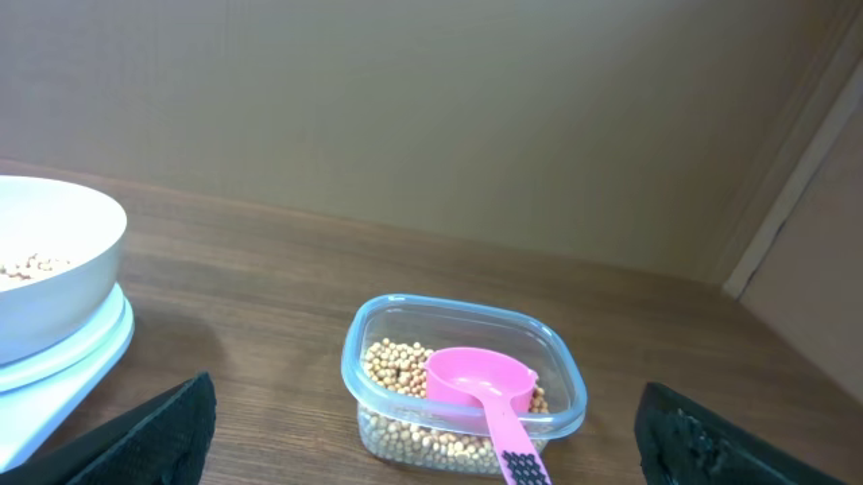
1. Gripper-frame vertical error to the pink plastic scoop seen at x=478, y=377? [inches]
down by 6.2 in
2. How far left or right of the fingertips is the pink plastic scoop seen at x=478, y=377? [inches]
right by 1.5 in
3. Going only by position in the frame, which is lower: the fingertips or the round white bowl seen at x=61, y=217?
the fingertips
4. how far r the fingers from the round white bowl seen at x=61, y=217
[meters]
around 0.372 m
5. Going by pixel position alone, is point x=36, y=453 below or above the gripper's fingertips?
below
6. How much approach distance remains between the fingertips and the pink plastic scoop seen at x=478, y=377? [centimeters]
around 18.4 cm
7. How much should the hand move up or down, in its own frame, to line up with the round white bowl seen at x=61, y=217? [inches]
down by 2.0 in
